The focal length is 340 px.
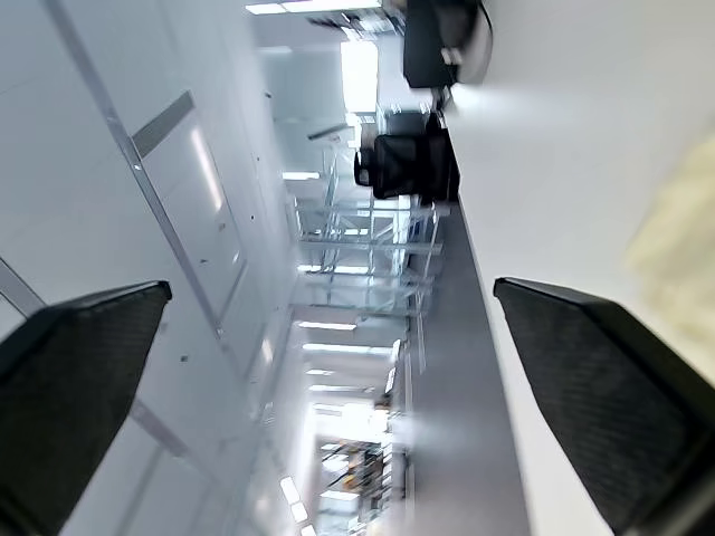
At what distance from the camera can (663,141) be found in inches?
9.99

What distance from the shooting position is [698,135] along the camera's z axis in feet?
0.727

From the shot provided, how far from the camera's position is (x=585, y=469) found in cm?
6.3

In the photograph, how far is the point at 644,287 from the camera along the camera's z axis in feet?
0.867

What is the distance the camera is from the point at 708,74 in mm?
211

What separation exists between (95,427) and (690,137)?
1.140ft

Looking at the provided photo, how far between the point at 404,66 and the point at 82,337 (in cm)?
96.0

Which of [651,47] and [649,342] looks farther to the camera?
[651,47]

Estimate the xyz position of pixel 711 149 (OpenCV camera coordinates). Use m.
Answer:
(0.228, -0.085, 0.212)

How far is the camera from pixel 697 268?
0.718 feet

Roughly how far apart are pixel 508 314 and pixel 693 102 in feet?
0.871

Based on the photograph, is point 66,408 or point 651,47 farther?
point 651,47

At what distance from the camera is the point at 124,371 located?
0.076 m

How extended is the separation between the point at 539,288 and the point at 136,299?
3.79 inches

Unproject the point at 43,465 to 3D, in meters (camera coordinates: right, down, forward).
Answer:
(-0.050, 0.030, 0.054)

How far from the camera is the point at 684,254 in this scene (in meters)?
0.230

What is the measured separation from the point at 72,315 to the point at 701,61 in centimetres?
35.6

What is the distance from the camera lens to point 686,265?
228 mm

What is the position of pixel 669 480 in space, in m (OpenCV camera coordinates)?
(0.042, 0.027, 0.045)
